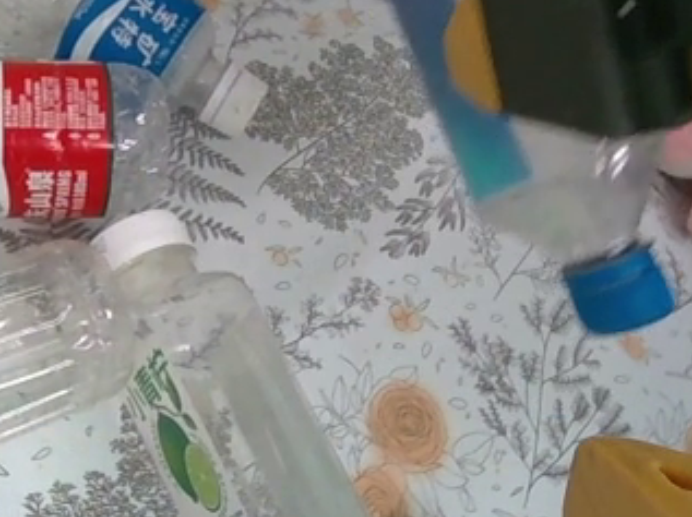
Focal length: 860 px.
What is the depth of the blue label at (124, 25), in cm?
36.2
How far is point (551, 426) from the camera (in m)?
0.41
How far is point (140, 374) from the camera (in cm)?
30.9
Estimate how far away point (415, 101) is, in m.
0.50
